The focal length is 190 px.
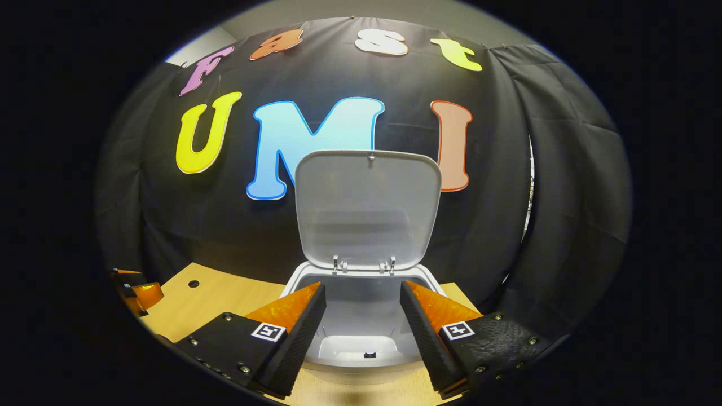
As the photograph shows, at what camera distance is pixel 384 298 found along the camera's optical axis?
0.27m

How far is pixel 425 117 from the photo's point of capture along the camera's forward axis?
15.22 inches

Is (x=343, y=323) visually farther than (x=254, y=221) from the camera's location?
No

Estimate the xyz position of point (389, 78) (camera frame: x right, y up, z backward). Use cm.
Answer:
(7.2, 39.2, -36.1)

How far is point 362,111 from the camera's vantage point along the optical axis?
36.9 cm

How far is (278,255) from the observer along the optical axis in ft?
1.45

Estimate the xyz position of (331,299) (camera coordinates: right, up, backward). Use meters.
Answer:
(-0.052, -0.176, -0.265)

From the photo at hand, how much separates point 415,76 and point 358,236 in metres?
0.51

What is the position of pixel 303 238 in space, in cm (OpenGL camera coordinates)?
(-8.2, -4.9, -23.6)

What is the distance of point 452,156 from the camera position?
41.6 centimetres

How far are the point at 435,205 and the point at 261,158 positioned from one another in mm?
395

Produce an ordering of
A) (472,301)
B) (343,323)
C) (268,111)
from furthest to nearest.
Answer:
(472,301) > (268,111) > (343,323)

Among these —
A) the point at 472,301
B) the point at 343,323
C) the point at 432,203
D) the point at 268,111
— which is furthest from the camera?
the point at 472,301

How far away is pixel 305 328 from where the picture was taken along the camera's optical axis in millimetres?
81

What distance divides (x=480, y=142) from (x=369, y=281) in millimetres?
510

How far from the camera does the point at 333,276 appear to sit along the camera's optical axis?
0.806ft

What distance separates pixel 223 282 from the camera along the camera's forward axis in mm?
411

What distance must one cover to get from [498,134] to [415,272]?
1.778 ft

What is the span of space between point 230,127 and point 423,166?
50.4 centimetres

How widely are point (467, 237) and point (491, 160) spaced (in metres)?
0.28

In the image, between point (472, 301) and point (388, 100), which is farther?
point (472, 301)

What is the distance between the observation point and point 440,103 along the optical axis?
0.38 metres

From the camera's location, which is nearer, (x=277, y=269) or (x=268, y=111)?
(x=268, y=111)
